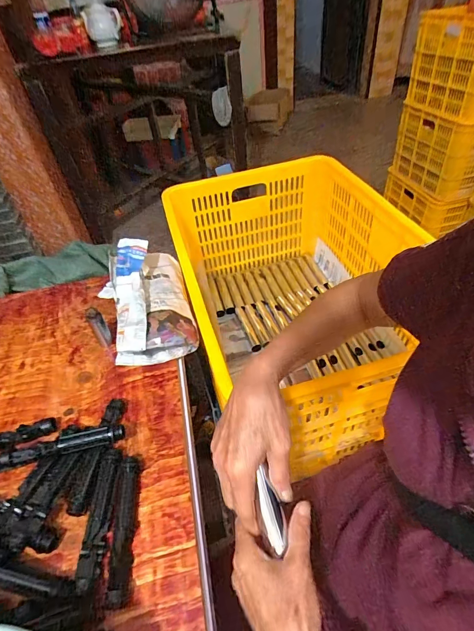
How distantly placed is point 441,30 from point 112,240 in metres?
2.066

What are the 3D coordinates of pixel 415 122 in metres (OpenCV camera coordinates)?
(0.809, -0.875, 1.598)

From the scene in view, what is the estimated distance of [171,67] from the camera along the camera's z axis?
2.068 meters

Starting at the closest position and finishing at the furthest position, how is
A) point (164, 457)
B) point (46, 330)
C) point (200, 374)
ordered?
point (164, 457), point (46, 330), point (200, 374)

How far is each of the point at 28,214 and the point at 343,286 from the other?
1.702 meters

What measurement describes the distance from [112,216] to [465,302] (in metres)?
2.364

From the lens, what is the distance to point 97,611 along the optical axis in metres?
0.344

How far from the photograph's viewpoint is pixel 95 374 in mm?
563

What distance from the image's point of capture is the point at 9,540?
378mm

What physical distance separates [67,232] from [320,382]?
176.8 centimetres

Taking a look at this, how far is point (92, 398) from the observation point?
530 mm

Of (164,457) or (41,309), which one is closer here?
(164,457)

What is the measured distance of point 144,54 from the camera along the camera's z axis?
69.64 inches

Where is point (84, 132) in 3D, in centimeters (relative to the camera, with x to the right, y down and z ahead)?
(-79.3, -95.3, 183.7)

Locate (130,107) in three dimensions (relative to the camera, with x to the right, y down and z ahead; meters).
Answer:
(-0.666, -1.306, 2.214)

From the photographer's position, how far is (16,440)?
1.561 feet

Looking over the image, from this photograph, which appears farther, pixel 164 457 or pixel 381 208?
pixel 381 208

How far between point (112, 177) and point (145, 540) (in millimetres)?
2207

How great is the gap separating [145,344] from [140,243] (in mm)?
224

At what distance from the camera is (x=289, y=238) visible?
39.59 inches

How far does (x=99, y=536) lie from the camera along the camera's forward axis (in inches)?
15.25

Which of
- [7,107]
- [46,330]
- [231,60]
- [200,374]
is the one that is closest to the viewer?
[46,330]

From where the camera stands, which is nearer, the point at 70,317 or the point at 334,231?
the point at 70,317
